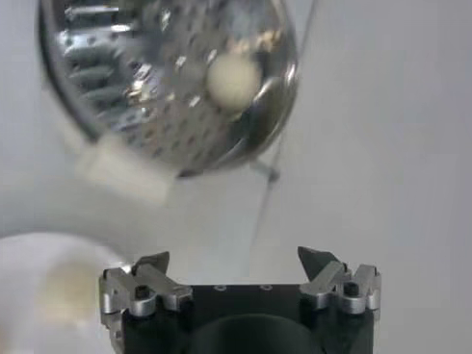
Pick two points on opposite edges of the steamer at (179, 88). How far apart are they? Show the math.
Physical size ≈ 28.3 cm
Edge pixels: (52, 88), (297, 88)
Size in pixels = 297 − 52 = 245 px
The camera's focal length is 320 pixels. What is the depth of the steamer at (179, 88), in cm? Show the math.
Depth = focal length × physical size / size in pixels = 320 × 28.3 / 245 = 37.0 cm
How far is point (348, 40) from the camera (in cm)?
64.0
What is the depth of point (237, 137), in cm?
41.3
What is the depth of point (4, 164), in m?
0.42
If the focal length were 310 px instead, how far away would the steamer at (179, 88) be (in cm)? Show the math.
Depth = focal length × physical size / size in pixels = 310 × 28.3 / 245 = 35.8 cm
